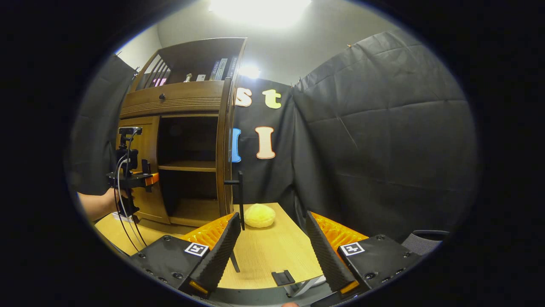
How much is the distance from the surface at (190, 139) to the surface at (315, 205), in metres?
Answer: 1.025 metres.
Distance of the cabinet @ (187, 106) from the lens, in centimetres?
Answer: 31.4 centimetres.
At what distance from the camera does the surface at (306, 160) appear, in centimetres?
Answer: 114.5 centimetres.
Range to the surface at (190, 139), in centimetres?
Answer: 65.6 centimetres.
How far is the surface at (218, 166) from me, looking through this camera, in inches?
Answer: 8.0 inches.
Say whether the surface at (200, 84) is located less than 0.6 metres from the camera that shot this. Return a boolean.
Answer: True
